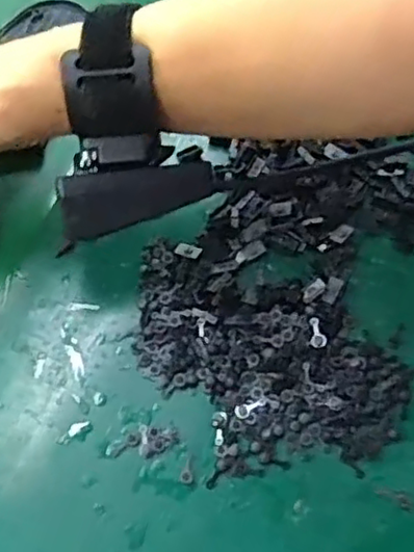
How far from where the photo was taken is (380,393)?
33.9cm

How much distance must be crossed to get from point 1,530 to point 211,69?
22.0 centimetres

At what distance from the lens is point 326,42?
257 mm

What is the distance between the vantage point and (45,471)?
12.55 inches

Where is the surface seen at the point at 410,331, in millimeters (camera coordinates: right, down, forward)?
(104, 28, 357)

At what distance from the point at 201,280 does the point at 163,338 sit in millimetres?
36

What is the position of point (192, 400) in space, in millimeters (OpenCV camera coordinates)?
(-7, 60, 332)

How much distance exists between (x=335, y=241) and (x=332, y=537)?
0.479 feet

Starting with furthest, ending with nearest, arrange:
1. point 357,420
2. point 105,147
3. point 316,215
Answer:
point 316,215, point 357,420, point 105,147

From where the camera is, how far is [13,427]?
32.4cm

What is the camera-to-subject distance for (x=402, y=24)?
251mm

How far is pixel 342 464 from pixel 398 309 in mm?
86

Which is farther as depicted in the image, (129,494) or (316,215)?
(316,215)

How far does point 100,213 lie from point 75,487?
5.00 inches

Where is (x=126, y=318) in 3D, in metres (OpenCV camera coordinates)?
(-0.041, 0.021, 0.345)

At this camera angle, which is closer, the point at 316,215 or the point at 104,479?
the point at 104,479

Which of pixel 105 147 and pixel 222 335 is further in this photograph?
pixel 222 335

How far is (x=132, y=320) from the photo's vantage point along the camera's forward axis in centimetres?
34.5

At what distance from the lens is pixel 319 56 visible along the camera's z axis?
0.262 metres

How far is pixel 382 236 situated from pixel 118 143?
6.19 inches

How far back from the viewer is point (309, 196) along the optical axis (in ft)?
1.216

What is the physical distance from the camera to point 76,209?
0.969ft

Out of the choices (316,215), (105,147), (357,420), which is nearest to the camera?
(105,147)
